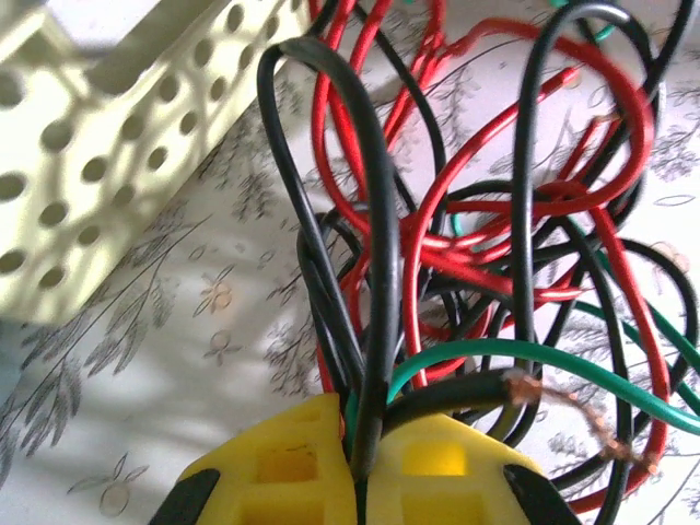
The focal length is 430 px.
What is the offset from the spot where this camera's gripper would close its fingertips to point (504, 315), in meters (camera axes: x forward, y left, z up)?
(0.029, -0.042, 0.019)

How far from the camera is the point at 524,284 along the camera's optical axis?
0.264ft

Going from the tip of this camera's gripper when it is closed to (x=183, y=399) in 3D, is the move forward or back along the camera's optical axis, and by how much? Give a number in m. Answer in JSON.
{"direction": "forward", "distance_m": 0.035}

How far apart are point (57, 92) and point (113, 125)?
0.058ft

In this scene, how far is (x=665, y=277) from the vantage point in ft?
0.452

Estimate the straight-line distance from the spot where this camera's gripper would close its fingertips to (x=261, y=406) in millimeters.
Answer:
46

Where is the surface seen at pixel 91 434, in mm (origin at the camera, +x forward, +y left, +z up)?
(126, 78, -51)

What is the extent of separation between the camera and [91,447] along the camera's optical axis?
125 millimetres

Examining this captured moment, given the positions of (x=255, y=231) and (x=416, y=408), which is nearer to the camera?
(x=416, y=408)

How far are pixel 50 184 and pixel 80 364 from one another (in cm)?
6.2

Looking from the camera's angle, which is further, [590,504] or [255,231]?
[255,231]

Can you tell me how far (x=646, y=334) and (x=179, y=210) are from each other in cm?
14.1

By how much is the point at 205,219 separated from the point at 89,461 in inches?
3.18

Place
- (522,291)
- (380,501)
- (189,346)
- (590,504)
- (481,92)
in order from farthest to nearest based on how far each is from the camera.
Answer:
1. (481,92)
2. (189,346)
3. (590,504)
4. (522,291)
5. (380,501)

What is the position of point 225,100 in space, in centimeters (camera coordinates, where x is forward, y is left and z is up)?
(14.1, 4.3, 5.4)

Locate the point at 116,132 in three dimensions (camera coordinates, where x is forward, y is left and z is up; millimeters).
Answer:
(107, 60, 33)

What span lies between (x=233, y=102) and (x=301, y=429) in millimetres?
115

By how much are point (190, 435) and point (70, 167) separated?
8.0 centimetres

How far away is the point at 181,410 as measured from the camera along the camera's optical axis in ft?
0.418

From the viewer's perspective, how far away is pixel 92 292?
0.135 m

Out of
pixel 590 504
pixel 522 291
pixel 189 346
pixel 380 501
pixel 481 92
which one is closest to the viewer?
pixel 380 501

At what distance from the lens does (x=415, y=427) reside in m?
0.075

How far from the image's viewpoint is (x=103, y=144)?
0.344 ft

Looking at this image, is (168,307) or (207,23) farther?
(168,307)

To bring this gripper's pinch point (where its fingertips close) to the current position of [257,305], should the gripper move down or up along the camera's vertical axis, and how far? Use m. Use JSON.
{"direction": "up", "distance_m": 0.021}

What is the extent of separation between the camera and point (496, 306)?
4.85 inches

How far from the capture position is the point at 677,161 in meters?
0.150
